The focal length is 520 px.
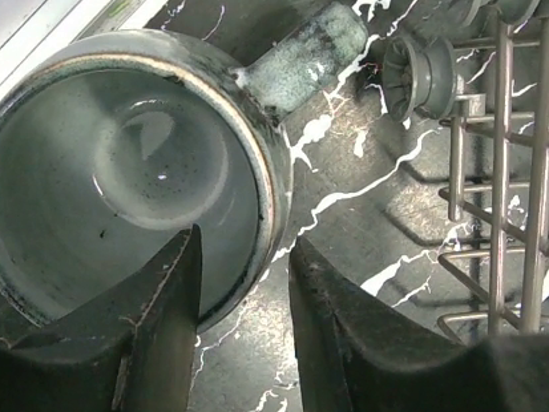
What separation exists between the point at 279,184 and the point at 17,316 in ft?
0.514

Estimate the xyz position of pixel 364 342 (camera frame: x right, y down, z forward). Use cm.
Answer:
(1.3, 1.9, 7.5)

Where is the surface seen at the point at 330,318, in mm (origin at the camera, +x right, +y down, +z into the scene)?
(9, 19, 88)

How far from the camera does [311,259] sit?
0.400 ft

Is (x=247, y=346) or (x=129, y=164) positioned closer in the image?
(x=129, y=164)

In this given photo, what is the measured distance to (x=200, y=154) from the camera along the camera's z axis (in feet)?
0.680

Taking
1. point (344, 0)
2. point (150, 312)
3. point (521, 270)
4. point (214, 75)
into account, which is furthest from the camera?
point (521, 270)

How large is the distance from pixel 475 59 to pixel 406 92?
0.183ft

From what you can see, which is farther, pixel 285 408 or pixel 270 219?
pixel 285 408

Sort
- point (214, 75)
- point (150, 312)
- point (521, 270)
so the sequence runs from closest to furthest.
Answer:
point (150, 312), point (214, 75), point (521, 270)

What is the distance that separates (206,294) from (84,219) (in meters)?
0.070

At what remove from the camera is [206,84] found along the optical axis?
125 mm

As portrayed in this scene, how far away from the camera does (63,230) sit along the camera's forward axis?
0.573ft

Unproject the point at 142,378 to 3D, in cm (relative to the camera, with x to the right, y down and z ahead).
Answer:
(-1.9, 2.4, 7.4)

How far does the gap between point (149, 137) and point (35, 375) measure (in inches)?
6.68

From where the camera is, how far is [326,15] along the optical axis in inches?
5.48

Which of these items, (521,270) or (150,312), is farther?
(521,270)

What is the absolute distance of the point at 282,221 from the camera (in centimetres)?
14.3

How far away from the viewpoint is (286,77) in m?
0.136

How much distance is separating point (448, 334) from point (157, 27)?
7.24 inches

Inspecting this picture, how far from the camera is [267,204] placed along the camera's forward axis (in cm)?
13.2

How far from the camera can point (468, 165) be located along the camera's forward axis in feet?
0.738

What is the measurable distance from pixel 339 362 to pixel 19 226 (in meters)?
0.114
